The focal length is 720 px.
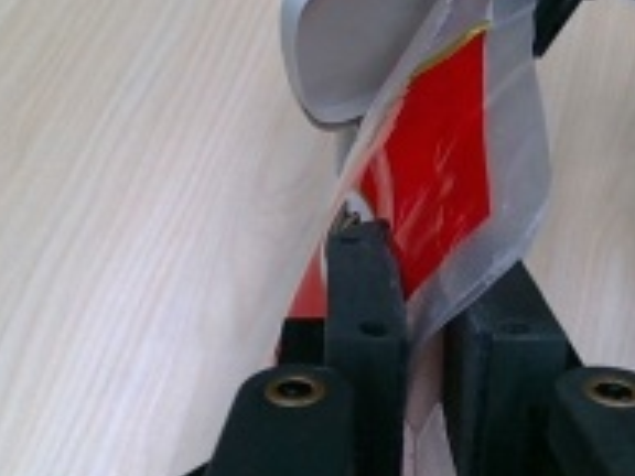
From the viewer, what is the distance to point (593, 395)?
0.073 meters

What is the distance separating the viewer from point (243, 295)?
15.29 inches

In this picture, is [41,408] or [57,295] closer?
[41,408]

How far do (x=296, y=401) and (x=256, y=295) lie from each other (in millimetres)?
315

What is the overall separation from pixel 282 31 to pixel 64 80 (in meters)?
0.261

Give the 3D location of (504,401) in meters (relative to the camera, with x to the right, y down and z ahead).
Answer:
(0.022, 0.019, 0.082)

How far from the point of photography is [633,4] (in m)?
0.470

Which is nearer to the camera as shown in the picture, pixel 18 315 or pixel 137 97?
pixel 18 315

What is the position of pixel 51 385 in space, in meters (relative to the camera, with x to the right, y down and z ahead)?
(-0.135, 0.076, 0.372)

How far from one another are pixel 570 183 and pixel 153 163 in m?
0.244

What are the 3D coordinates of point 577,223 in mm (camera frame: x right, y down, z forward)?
(145, -8, 393)

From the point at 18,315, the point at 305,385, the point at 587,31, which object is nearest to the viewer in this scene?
the point at 305,385

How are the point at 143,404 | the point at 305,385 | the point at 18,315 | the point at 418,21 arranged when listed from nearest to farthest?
the point at 305,385 → the point at 418,21 → the point at 143,404 → the point at 18,315

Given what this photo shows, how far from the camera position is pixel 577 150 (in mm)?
417

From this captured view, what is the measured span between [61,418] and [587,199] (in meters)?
0.305

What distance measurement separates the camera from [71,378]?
1.224ft

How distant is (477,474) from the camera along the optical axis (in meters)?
0.085

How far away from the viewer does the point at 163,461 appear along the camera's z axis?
0.348 meters

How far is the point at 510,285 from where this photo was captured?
3.74 inches

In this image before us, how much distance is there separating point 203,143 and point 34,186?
0.332ft

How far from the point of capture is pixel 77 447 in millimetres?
355

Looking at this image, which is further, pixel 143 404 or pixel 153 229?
pixel 153 229

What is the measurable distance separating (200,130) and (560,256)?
22.5cm
